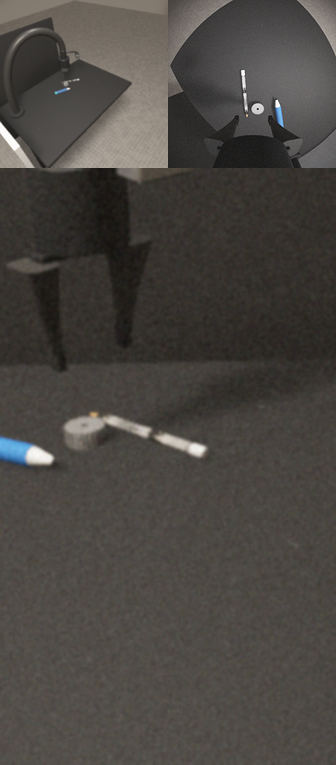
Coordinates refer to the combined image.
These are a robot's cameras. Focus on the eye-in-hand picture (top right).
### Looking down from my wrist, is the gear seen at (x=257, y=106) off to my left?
nope

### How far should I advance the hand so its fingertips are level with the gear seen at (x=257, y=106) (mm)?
61

